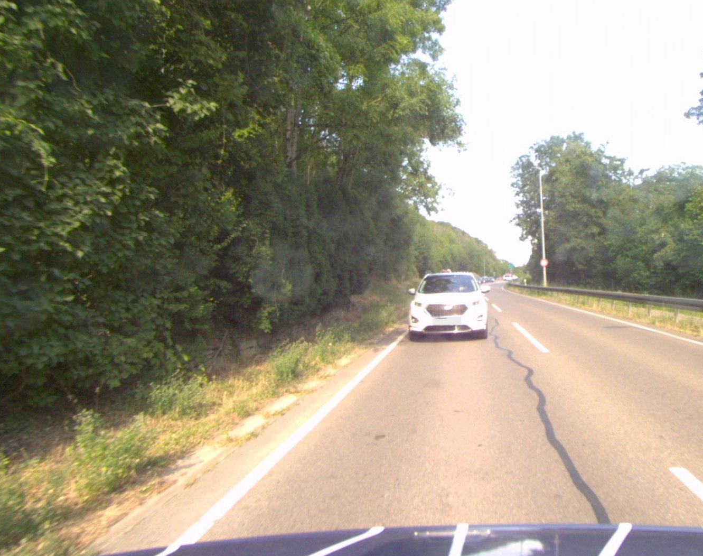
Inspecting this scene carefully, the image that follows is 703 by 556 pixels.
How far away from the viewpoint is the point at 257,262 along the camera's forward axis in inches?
312

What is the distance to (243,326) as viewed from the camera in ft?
28.5

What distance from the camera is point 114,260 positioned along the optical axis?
5830mm

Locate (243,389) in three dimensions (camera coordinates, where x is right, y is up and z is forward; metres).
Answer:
(-1.50, -1.69, 7.82)

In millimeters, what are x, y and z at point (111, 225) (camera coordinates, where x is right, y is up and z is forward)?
(-2350, 535, 5678)

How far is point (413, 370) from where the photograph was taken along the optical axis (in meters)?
8.66

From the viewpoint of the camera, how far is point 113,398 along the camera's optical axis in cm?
677

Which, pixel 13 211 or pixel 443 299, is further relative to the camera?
pixel 443 299

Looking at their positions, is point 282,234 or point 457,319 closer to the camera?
point 282,234

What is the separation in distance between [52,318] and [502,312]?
18580 mm

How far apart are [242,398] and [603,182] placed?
40.4 metres

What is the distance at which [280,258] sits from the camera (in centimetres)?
922

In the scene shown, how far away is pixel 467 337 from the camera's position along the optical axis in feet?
35.1

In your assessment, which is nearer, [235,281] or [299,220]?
[235,281]

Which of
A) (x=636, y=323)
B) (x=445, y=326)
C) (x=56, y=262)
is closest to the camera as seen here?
(x=56, y=262)

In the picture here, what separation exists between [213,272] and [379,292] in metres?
23.2

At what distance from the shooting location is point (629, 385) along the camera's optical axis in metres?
6.46

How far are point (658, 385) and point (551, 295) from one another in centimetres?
2816

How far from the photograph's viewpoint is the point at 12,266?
457 cm

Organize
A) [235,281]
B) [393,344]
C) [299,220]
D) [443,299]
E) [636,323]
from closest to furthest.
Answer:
[235,281] → [299,220] → [443,299] → [393,344] → [636,323]

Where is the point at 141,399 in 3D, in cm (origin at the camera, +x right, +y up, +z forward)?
(-236, -144, 641)

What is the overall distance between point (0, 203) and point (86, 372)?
1.85m

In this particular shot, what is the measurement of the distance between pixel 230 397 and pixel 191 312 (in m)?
1.83
